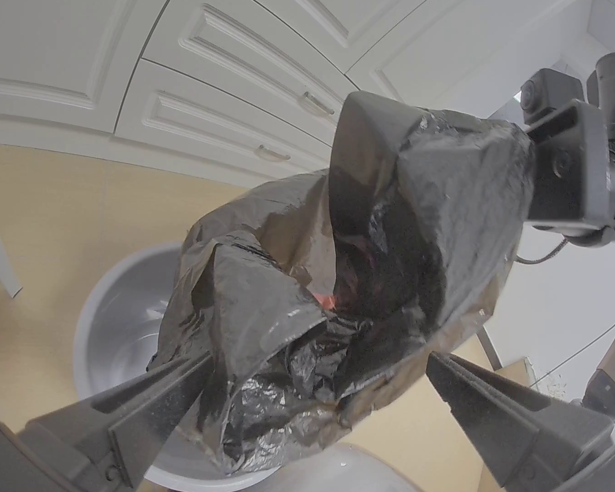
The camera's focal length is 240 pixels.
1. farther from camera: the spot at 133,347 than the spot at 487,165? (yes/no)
Yes
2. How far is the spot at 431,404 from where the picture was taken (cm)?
79.6
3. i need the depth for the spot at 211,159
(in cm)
58.6
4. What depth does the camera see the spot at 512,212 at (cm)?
8.7
